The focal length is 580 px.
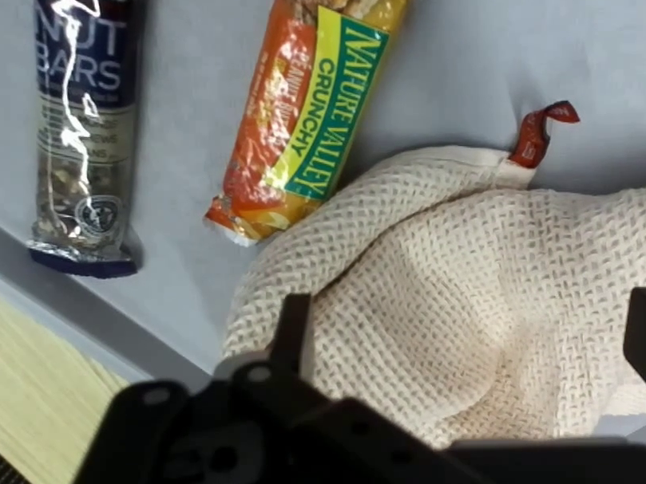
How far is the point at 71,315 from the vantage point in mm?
280

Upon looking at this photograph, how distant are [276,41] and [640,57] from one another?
13.2 cm

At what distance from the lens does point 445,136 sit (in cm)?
23.0

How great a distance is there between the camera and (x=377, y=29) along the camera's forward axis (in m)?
0.190

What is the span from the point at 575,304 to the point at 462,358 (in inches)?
2.12

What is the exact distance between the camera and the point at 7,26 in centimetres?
22.9

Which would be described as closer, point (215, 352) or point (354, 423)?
point (354, 423)

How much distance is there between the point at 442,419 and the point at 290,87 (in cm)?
14.6

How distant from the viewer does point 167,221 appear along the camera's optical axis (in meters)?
0.263

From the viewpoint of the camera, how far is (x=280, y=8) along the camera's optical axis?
0.196 meters

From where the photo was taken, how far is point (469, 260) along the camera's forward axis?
23.7cm

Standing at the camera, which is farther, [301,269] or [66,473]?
[66,473]

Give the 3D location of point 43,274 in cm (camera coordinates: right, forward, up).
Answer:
(-12.8, 27.8, -1.5)

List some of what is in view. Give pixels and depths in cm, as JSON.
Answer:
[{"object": "small red tag", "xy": [537, 134], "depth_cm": 22.0}, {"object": "orange-wrapped bar", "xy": [316, 102], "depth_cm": 20.4}, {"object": "grey tray", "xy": [468, 55], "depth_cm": 21.4}]

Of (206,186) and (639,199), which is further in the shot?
(206,186)

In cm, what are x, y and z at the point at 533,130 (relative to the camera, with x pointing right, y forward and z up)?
(8.1, 22.0, 4.3)

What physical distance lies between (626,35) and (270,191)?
5.57 inches

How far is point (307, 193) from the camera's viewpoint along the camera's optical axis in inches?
8.75
